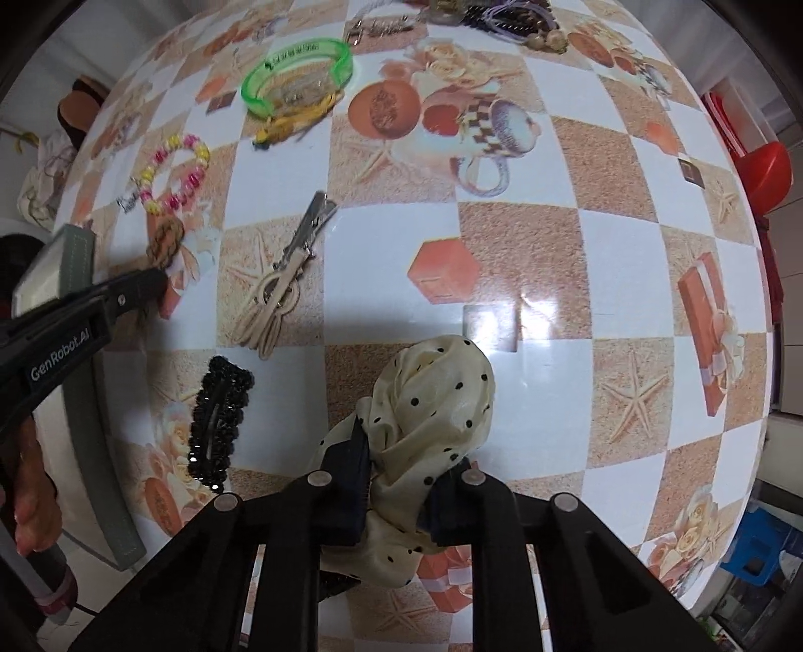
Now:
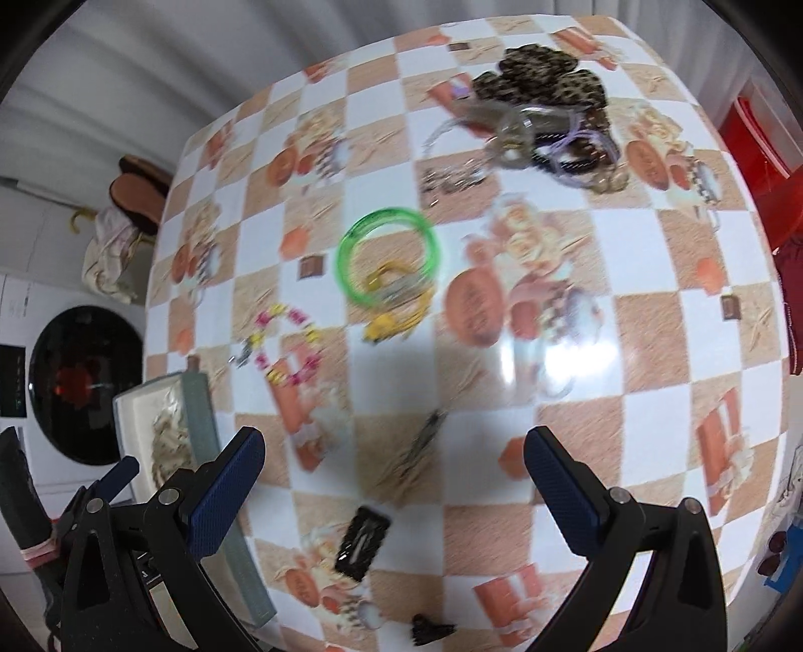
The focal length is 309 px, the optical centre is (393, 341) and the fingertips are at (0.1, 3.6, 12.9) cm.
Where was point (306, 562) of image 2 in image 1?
[161, 465]
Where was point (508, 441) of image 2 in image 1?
[421, 245]
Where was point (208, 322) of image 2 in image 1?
[110, 182]
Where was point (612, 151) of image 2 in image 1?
[549, 19]
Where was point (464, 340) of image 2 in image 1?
[367, 134]
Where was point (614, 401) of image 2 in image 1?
[566, 214]
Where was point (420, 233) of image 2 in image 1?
[337, 60]
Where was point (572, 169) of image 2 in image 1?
[507, 29]
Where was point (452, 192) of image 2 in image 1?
[378, 36]
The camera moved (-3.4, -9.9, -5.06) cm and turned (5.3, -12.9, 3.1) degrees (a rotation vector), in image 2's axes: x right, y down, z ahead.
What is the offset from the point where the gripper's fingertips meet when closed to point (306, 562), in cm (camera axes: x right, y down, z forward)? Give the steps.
Match in image 1: (161, 465)
Lens distortion: too large to triangulate
Depth ≈ 22.5 cm
Right of the camera ≈ -8.1 cm
Down from the camera ≈ 20.6 cm
From the fingertips = (right, down, depth) - fingertips = (-8.1, 20.6, 22.5) - (0.1, 3.6, 12.9) = (-8.2, 17.0, 9.6) cm
Between the fingers? no
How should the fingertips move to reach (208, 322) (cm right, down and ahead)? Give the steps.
Match in image 1: (110, 182)
Lens distortion: too large to triangulate
Depth ≈ 28.6 cm
Right of the camera ≈ -19.7 cm
Down from the camera ≈ -2.0 cm
From the fingertips = (right, down, depth) - fingertips = (-19.7, -2.0, 28.6) - (0.1, 3.6, 12.9) = (-19.8, -5.6, 15.7) cm
Between the fingers? no
